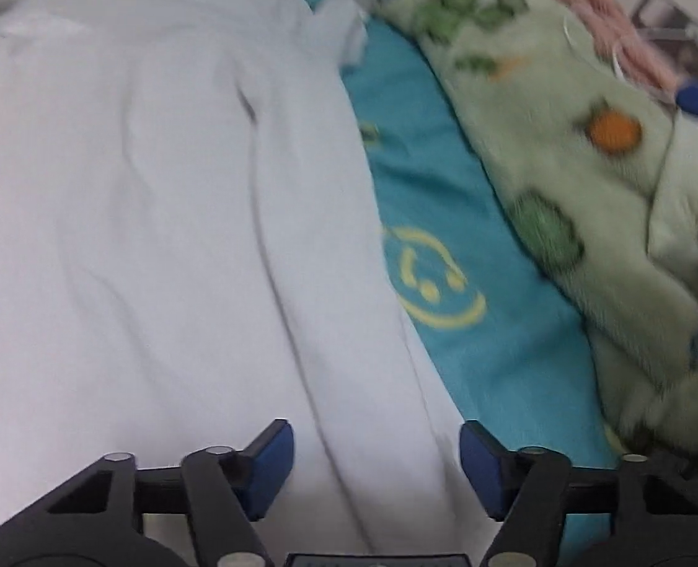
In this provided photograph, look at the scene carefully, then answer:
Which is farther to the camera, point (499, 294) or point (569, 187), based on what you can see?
point (569, 187)

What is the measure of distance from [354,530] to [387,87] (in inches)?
15.86

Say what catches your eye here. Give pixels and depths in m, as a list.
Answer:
- teal bed sheet (468, 235): 0.321 m
- white T-shirt (96, 197): 0.189 m

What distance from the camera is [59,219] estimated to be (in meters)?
0.176

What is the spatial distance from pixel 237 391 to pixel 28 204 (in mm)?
134

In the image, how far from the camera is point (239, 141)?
26.1 centimetres

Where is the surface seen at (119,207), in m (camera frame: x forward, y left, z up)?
(0.191, 0.104, 0.036)

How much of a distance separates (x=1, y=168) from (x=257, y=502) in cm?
21.4

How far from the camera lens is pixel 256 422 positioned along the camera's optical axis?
16.3 centimetres

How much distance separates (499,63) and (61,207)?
39.5 centimetres

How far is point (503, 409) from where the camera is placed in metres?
0.221

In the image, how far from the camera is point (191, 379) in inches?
6.34

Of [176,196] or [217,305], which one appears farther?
[176,196]

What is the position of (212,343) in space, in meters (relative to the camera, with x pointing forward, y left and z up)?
(0.173, 0.053, -0.023)

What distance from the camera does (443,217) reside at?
0.319 m

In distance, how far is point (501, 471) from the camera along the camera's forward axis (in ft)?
0.323

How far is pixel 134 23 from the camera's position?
0.308 metres

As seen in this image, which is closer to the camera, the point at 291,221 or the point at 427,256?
the point at 291,221
